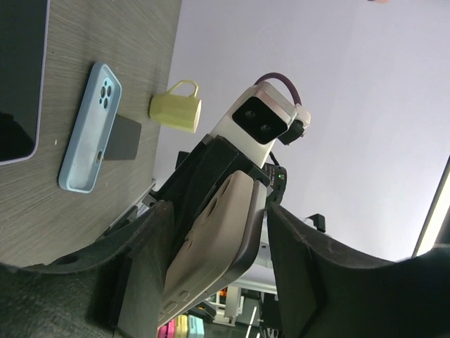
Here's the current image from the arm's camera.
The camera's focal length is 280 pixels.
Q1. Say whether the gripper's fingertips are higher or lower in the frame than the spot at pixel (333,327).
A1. Higher.

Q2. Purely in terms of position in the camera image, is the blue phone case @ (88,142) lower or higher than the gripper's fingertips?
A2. Higher.

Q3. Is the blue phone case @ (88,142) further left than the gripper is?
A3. Yep.

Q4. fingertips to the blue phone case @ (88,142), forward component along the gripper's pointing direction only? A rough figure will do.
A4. 0.18 m.

